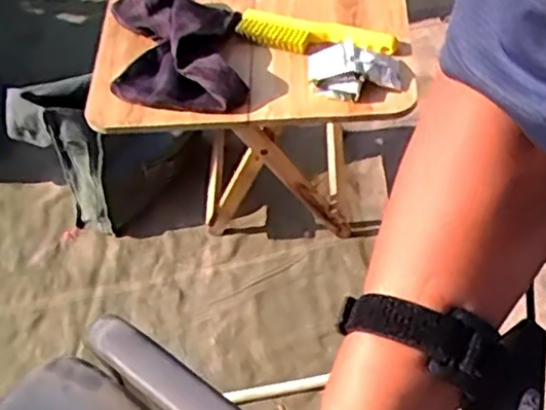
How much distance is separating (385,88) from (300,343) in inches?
21.23

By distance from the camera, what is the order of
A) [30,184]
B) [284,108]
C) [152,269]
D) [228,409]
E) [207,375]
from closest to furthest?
1. [228,409]
2. [284,108]
3. [207,375]
4. [152,269]
5. [30,184]

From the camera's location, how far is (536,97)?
0.30m

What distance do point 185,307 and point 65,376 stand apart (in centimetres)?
53.1

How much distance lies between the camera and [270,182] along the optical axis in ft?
4.62

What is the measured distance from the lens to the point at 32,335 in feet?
4.41

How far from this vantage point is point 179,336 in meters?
1.32

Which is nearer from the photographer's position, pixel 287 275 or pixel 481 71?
pixel 481 71

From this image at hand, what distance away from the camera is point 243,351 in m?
1.27

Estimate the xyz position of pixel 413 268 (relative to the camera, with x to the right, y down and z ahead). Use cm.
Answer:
(7.0, 3.2, 33.2)

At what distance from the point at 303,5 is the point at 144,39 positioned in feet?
0.83

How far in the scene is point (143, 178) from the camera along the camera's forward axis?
1.39m

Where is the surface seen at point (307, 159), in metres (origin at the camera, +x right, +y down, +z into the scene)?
(0.076, -0.099, 1.485)

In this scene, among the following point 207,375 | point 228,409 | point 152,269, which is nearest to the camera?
point 228,409

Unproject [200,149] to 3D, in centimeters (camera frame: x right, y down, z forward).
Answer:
(-14.7, -11.3, 139.6)

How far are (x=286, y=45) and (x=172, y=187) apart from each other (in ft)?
1.76

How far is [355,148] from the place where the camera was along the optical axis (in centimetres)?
146.6

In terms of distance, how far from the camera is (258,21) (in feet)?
3.39

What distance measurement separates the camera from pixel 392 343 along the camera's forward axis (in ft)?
1.04

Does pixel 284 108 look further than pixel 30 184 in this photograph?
No

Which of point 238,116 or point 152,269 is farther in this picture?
point 152,269

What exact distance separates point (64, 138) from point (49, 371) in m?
0.58

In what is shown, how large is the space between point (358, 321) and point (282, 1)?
86.1cm
